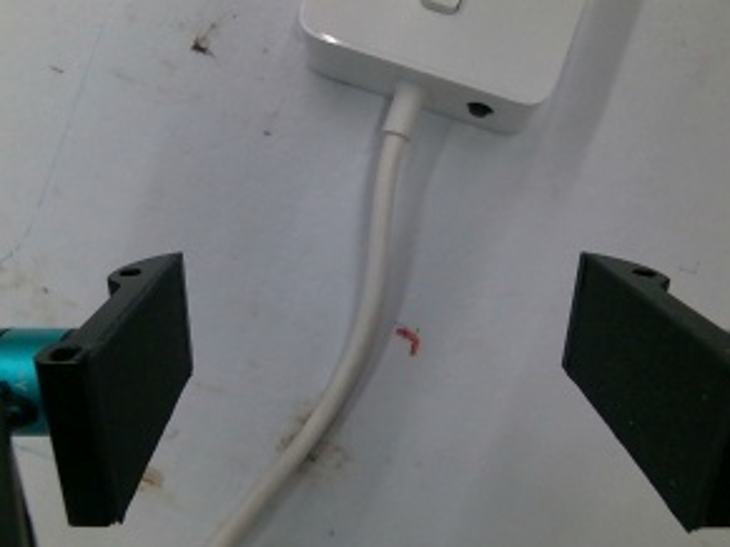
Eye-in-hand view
The z-distance from the camera to the surface at (x=206, y=227) is 20.4 cm.
Relative to the camera, the surface at (x=344, y=71) sits at a depth of 19.3 cm.
The surface at (x=184, y=38) lies at roughly 20.7 cm from the camera.
The surface at (x=610, y=16) has a depth from the camera of 20.5 cm.
In this photo, of the surface at (x=390, y=209) and the surface at (x=688, y=375), the more distant one is the surface at (x=390, y=209).
The estimated depth of the surface at (x=407, y=515) from the camera is 19.8 cm.
Taking depth into account, the surface at (x=206, y=227) and the surface at (x=407, y=515) are 13.0 cm apart.
